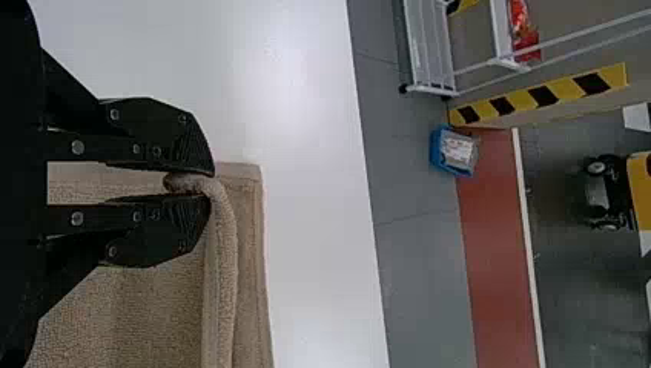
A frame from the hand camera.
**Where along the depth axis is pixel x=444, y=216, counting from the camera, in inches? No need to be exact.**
Close to 73 inches.

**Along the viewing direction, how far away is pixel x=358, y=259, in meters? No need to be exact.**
Its depth is about 0.37 meters.

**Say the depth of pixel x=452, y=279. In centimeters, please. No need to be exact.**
About 186 centimeters from the camera.

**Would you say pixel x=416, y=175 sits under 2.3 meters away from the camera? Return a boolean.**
true

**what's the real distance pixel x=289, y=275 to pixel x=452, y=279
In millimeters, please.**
The distance is about 1771 millimeters.

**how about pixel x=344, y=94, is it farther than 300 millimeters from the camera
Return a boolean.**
true

